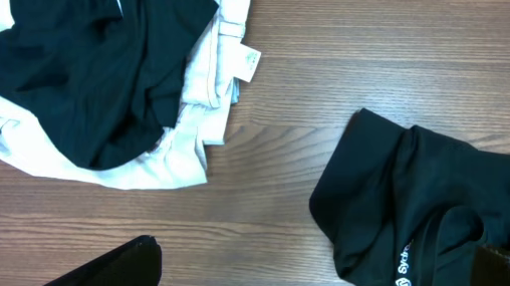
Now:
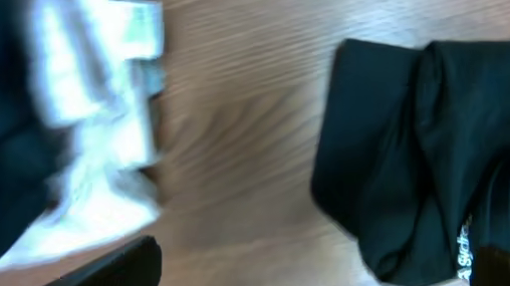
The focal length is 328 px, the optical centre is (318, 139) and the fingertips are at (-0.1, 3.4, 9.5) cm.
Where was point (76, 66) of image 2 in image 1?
[208, 72]
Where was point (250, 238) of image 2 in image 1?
[255, 222]
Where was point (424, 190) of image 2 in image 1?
[387, 217]
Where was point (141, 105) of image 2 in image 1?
[227, 107]
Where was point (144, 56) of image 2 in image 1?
[242, 79]
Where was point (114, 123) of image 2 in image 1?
[210, 111]
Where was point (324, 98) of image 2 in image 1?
[337, 142]
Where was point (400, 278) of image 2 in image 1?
[356, 273]
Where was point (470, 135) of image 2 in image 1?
[424, 188]
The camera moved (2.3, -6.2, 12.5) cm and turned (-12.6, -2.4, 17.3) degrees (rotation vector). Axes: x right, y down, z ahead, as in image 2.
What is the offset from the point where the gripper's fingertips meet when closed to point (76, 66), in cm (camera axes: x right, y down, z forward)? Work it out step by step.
Match in image 1: (208, 72)
Lens distortion: small
With the camera's turn undone = (208, 72) rotated by (12.6, 2.4, -17.3) degrees = (190, 31)
Parallax in x = 190 - 76 = 114 px
Pixels from centre = 190 - 318 = -128 px
Depth = (focal length * move right - pixels from centre * move ahead) / parallax = (328 * 2.3 - (-128) * 12.5) / 114 = (754.4 - (-1600)) / 114 = 2354.4 / 114 = 20.7 cm
Right of the camera: about -15.5 cm
Down from the camera: about -4.6 cm
Offset = (right, down, depth) - fingertips = (-15.5, -4.6, 20.7) - (-0.1, 3.4, 9.5) = (-15.4, -8.0, 11.2) cm
Between the fingers? no
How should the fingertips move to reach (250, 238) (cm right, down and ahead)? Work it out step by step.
Match in image 1: (255, 222)
Lens distortion: small
With the camera's turn undone = (255, 222) rotated by (12.6, 2.4, -17.3) degrees = (287, 161)
Parallax in y = 161 - 238 = -77 px
Pixels from centre = 161 - 139 = 22 px
Depth = (focal length * move down - pixels from centre * move ahead) / parallax = (328 * (-6.2) - 22 * 12.5) / (-77) = (-2033.6 - 275) / (-77) = -2308.6 / (-77) = 30.0 cm
Right of the camera = (x - centre x) * depth / focal length = (250 - 318) * 30.0 / 328 = -6.2 cm
Down from the camera = (y - centre y) * depth / focal length = (238 - 139) * 30.0 / 328 = 9.1 cm
Offset = (right, down, depth) - fingertips = (-6.2, 9.1, 30.0) - (-0.1, 3.4, 9.5) = (-6.1, 5.7, 20.5) cm
Between the fingers? no
